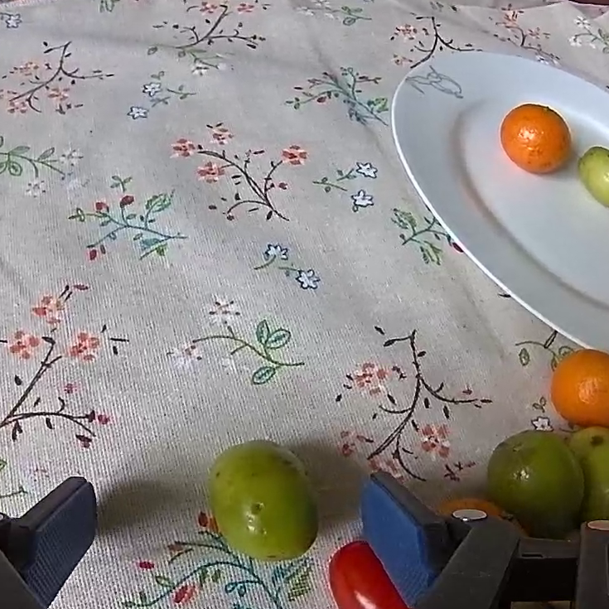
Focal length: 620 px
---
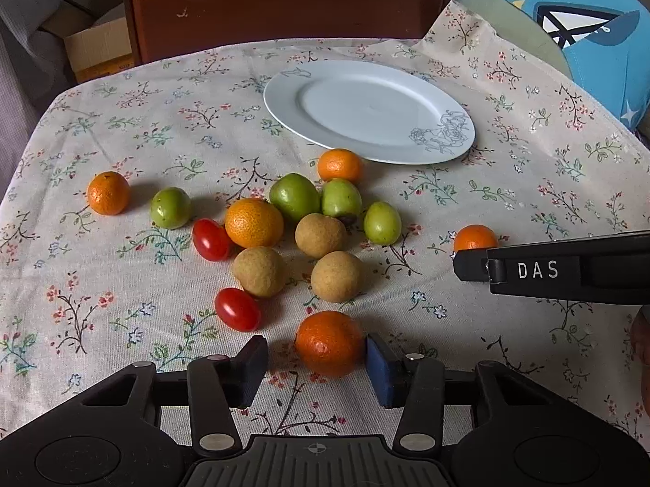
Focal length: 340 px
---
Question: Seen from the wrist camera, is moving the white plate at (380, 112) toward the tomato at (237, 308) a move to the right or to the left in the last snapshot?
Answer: Left

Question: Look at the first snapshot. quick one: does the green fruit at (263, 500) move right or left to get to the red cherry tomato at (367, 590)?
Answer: Right

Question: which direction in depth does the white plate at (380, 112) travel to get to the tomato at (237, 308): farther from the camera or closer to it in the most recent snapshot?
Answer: Closer

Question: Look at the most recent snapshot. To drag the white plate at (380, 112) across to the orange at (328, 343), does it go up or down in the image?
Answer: Down

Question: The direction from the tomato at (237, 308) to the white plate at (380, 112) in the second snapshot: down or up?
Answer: Up

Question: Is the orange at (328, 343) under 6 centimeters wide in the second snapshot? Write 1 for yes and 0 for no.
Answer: 1

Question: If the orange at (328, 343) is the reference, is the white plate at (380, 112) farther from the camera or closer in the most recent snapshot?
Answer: Farther

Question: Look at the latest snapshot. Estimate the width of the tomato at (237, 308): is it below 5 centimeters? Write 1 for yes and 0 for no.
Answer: 1

